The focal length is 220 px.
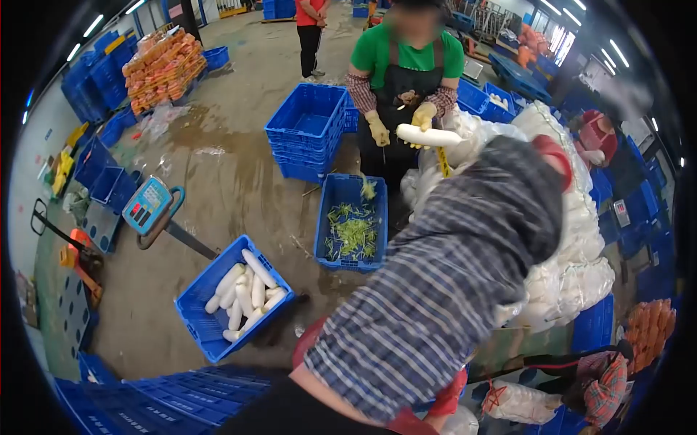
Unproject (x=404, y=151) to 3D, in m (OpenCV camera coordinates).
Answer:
(0.340, -0.437, 1.317)

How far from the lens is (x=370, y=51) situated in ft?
2.18

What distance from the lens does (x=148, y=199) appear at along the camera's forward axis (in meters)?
0.64

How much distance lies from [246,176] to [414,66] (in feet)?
5.38

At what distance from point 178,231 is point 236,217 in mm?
745

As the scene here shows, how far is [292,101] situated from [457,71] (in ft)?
4.23

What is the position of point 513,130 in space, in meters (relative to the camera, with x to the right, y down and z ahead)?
(0.675, -0.377, 0.680)

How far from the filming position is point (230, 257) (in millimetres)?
1046

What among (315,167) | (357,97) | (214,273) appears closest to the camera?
(357,97)

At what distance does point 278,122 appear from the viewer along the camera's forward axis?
1.41 meters

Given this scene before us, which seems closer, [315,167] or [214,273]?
[214,273]

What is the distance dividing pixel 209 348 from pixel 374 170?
1436mm

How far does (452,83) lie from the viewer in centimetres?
73.4

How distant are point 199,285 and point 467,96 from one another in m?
2.24

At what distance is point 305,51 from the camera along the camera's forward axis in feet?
6.82

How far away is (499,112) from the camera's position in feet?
6.86

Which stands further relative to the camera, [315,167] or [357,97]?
[315,167]

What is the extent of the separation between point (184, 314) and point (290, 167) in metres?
1.26

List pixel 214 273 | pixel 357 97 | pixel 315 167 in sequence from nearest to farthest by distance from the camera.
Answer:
1. pixel 357 97
2. pixel 214 273
3. pixel 315 167

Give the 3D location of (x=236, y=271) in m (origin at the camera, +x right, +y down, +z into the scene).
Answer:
(-0.638, 0.287, 1.121)

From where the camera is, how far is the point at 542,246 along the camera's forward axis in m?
0.12

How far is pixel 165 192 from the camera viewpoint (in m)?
0.70
